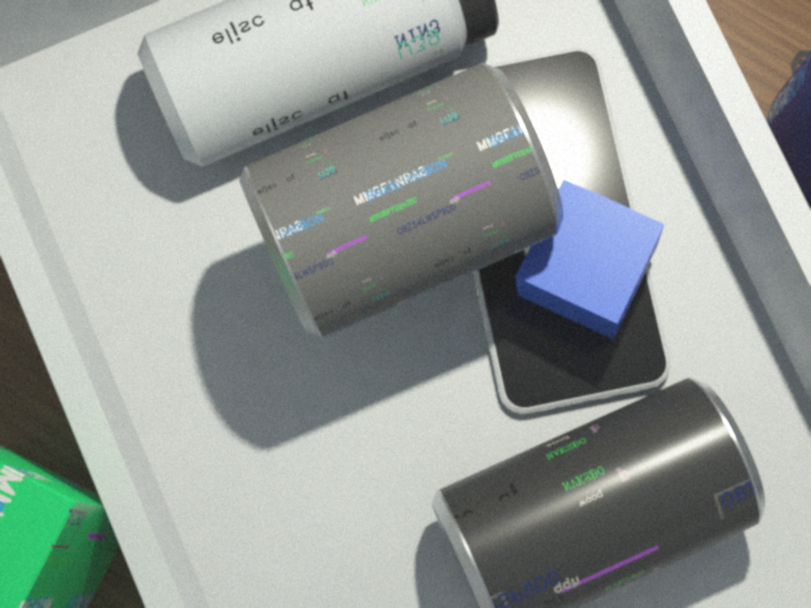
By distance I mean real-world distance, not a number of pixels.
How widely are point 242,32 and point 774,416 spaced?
0.281 meters

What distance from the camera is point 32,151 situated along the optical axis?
698 millimetres

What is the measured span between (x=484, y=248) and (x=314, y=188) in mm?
69

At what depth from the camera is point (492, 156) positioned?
582 mm

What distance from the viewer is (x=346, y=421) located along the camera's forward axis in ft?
2.226

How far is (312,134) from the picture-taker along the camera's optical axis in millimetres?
700

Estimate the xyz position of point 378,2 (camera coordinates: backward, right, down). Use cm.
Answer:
(-64.7, -1.1, -12.5)

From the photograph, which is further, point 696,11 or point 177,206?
point 177,206

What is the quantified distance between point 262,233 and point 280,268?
0.58 inches

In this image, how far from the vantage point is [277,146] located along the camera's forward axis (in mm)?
699

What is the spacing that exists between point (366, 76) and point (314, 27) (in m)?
0.031

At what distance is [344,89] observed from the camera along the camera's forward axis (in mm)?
660

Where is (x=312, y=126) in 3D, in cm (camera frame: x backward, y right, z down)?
(-70.0, -4.1, -8.0)

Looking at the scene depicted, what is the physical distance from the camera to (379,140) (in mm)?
588

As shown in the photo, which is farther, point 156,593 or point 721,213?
point 721,213

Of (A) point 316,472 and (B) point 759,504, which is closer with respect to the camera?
(B) point 759,504

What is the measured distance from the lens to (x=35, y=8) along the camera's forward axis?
0.662 meters
